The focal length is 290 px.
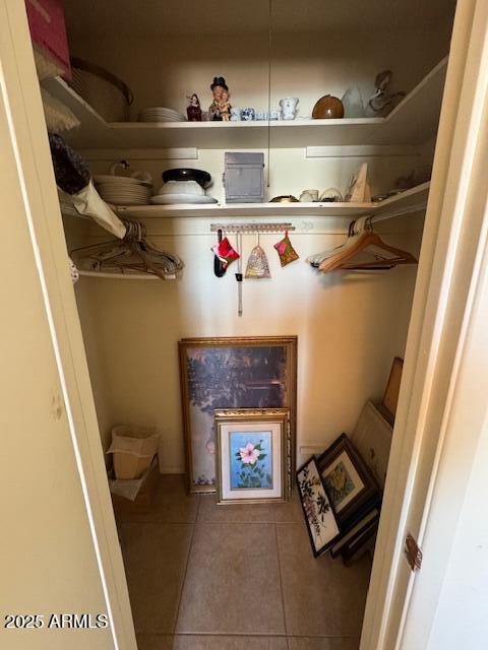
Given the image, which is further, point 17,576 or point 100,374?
point 100,374

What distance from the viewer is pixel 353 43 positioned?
4.10 ft

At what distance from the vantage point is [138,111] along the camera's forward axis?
4.33 feet

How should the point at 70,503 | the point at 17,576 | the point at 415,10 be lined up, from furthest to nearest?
1. the point at 415,10
2. the point at 70,503
3. the point at 17,576

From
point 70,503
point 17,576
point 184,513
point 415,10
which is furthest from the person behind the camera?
point 184,513

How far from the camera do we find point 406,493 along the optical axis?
574 millimetres

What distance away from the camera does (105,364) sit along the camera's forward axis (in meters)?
1.64

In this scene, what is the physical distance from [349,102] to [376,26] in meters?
0.35

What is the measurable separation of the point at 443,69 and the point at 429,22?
0.76 m

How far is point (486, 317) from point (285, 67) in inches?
56.0

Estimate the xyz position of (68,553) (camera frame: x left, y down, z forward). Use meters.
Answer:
(0.35, 0.45, 0.58)

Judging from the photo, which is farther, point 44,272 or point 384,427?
point 384,427

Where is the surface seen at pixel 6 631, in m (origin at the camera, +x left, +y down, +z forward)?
(0.35, 0.45, 0.43)

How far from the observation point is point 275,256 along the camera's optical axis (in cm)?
149

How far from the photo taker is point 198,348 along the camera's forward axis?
1616 millimetres

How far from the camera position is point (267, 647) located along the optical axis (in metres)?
1.10

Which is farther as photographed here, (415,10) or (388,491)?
(415,10)

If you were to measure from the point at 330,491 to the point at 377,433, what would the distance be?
38 cm

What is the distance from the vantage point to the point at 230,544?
1454mm

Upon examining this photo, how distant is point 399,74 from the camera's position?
1.27 m

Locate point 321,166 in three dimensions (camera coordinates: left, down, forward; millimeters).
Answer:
(-368, -753, 1380)

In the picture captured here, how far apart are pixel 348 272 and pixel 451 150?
108cm

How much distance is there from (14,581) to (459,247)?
2.78ft
